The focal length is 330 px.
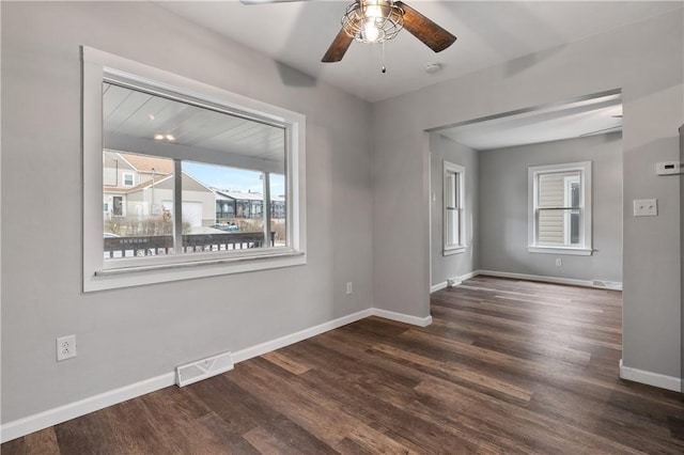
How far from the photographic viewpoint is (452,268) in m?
5.87

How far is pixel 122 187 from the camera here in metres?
2.20

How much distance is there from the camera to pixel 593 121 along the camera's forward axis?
4.60m

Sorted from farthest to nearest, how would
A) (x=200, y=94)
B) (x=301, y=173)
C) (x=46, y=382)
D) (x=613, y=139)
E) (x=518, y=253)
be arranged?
(x=518, y=253), (x=613, y=139), (x=301, y=173), (x=200, y=94), (x=46, y=382)

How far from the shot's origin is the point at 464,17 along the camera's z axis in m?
2.32

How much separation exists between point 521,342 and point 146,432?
302cm

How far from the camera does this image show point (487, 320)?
373cm

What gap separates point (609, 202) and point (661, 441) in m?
4.86

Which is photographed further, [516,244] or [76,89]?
[516,244]

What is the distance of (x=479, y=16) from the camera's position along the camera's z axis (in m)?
2.31

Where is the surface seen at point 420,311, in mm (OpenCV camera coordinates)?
(853, 911, 3559)

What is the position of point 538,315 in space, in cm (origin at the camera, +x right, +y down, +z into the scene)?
(233, 105, 390)

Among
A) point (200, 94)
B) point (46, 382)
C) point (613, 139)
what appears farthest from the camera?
point (613, 139)

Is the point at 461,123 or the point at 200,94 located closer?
the point at 200,94

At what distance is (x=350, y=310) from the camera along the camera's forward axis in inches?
145

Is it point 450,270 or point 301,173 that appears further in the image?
point 450,270

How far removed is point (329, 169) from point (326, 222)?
56 centimetres

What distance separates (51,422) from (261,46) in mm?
2885

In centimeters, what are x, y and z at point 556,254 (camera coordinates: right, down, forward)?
(386, 49, 591)

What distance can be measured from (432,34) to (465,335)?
268cm

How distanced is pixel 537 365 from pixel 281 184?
2675 mm

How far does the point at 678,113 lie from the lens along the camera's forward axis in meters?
2.20

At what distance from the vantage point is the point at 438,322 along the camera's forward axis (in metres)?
3.71
